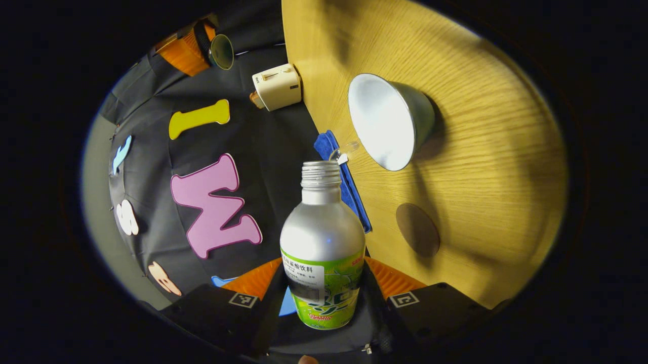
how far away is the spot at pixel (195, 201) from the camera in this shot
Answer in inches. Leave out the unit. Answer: 17.7
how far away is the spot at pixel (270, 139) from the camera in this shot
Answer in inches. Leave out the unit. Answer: 20.9
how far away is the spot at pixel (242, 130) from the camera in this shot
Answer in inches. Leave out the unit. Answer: 20.1
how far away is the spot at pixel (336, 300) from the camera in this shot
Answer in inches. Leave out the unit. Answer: 3.7
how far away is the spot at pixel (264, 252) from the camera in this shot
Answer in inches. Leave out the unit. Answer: 19.0
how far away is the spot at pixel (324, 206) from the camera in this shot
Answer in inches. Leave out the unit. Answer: 4.1
